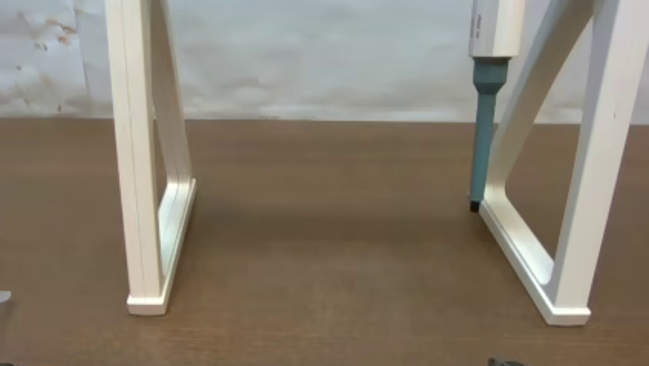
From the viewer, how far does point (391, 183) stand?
0.510 meters

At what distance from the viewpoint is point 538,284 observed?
37.1 centimetres

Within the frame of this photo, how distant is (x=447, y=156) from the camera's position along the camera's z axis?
0.568 metres

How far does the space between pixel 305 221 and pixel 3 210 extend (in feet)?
0.904

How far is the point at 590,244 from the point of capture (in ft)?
1.112

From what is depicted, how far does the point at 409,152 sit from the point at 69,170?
0.365 metres

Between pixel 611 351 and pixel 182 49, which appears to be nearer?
pixel 611 351

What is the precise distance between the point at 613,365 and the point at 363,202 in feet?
0.738

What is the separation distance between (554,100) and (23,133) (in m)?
0.638

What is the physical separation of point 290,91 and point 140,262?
35.0cm

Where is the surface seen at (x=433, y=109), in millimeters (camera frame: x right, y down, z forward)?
(131, -89, 641)

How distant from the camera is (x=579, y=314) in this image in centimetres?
35.1

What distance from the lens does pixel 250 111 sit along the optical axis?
2.042ft

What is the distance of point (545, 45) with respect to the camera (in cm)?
37.8

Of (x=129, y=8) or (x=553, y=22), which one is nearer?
(x=129, y=8)

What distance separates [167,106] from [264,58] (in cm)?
23.0

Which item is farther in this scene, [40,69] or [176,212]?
[40,69]

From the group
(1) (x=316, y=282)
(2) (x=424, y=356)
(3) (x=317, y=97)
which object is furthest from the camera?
(3) (x=317, y=97)

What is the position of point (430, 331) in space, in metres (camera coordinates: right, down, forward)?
(0.070, 0.099, 0.341)

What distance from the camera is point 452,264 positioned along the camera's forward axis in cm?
40.6

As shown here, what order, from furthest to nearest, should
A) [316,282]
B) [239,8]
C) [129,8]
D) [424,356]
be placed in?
1. [239,8]
2. [316,282]
3. [424,356]
4. [129,8]

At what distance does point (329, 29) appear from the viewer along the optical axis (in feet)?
1.931

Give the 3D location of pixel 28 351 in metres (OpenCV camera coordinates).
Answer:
(-0.188, 0.107, 0.291)
